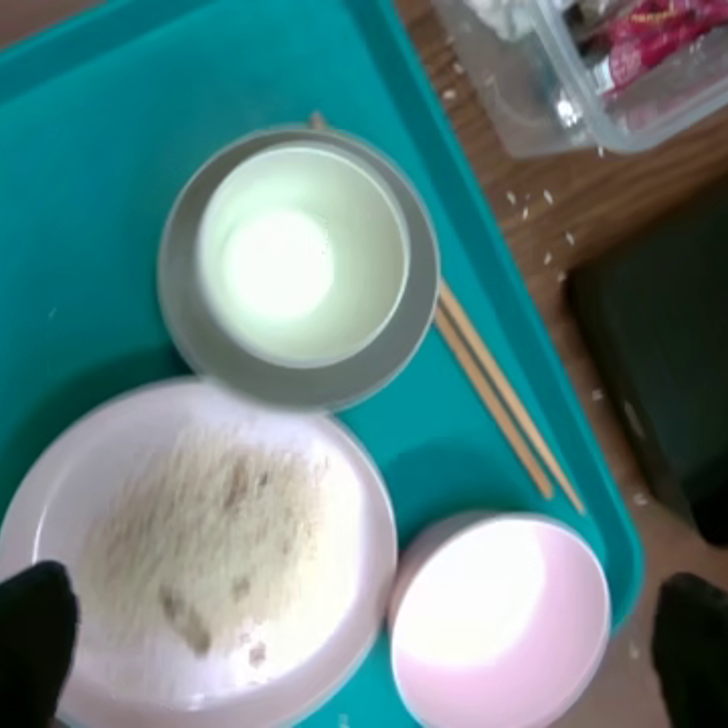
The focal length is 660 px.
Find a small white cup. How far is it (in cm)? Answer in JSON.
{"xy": [322, 209], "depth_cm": 24.1}
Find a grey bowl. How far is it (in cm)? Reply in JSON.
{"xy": [322, 387], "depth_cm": 29.1}
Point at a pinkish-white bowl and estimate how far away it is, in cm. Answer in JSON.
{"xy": [498, 613], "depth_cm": 37.4}
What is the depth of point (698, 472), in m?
0.403
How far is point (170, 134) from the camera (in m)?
0.302
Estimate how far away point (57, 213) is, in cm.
29.4
